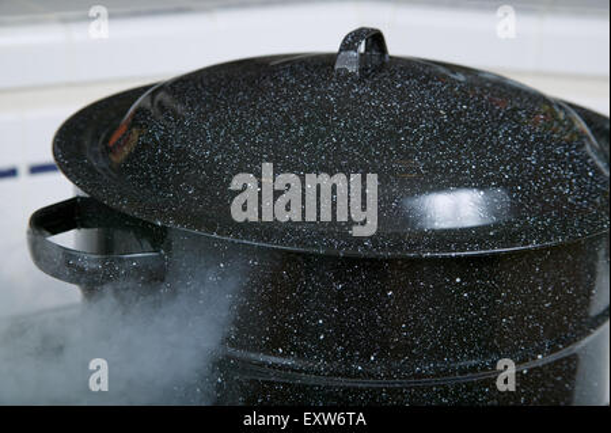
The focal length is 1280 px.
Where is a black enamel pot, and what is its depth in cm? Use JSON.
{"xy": [334, 285], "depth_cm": 74.8}
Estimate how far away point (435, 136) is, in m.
0.802
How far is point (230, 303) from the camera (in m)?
0.769
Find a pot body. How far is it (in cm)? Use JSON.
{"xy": [391, 322], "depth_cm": 75.7}
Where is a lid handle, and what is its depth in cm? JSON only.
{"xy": [368, 54], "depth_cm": 87.4}
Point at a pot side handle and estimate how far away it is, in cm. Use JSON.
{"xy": [88, 261], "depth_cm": 77.3}
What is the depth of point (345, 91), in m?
0.828
